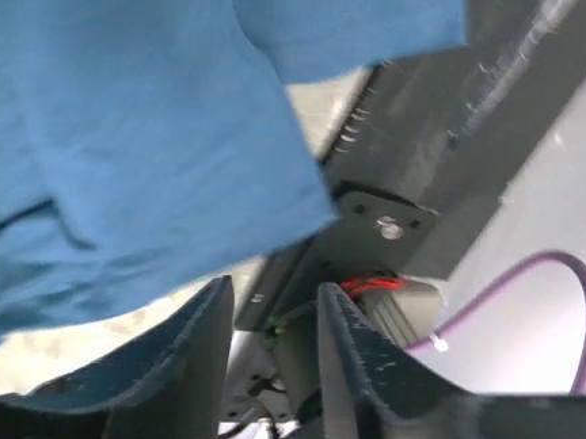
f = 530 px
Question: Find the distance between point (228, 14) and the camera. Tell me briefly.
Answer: In camera coordinates, point (228, 14) has a depth of 0.218 m.

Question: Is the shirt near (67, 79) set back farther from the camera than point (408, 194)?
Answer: no

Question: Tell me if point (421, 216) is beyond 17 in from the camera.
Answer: no

